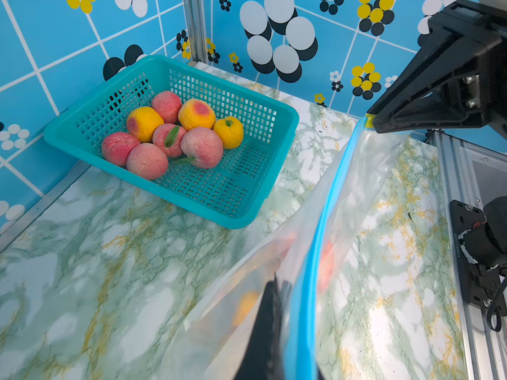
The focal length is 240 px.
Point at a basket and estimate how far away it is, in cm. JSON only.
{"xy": [223, 193], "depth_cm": 46.5}
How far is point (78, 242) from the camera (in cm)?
38.0
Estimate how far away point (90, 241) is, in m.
0.38
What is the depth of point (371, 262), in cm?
42.9
